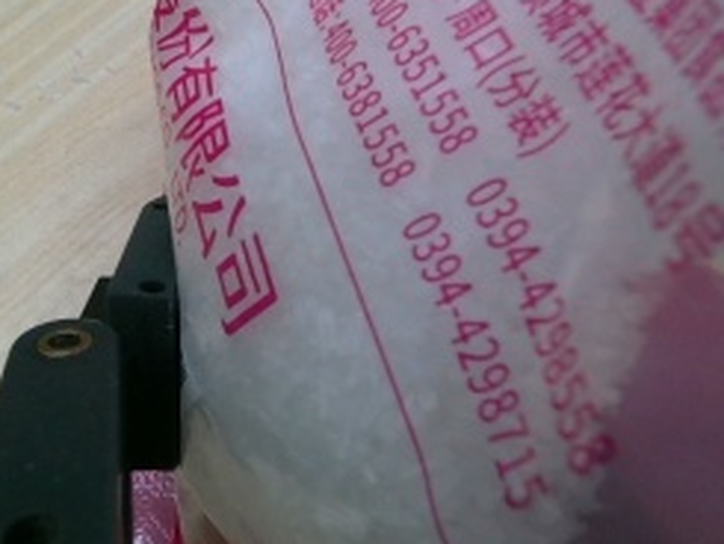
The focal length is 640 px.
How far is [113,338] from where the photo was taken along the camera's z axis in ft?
0.24

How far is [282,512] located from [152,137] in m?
0.10

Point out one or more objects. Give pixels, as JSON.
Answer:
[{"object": "bag", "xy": [465, 187]}]

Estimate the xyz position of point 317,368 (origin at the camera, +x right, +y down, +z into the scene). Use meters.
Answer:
(-0.005, 0.010, 0.064)

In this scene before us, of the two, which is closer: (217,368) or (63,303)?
(217,368)

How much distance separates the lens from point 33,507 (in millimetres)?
50

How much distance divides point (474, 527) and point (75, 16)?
0.16 meters

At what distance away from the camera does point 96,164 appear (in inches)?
5.36

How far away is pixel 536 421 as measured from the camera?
2.15 inches

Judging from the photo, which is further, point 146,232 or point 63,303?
point 63,303

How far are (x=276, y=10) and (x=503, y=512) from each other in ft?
0.19

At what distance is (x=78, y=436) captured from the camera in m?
0.06

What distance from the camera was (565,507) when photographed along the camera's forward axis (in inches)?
2.12

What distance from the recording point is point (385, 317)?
0.06 metres

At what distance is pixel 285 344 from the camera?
2.63 inches

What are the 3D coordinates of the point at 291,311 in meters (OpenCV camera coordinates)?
(-0.008, 0.004, 0.067)
